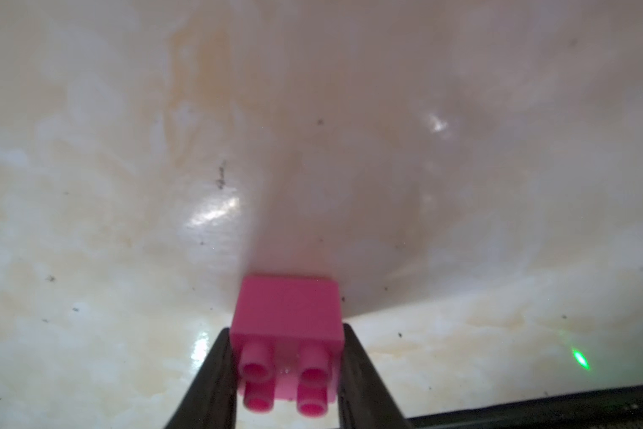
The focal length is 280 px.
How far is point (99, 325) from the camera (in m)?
0.12
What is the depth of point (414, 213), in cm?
8.6
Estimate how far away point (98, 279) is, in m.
0.11
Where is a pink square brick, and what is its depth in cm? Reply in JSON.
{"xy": [287, 339], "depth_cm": 7.8}
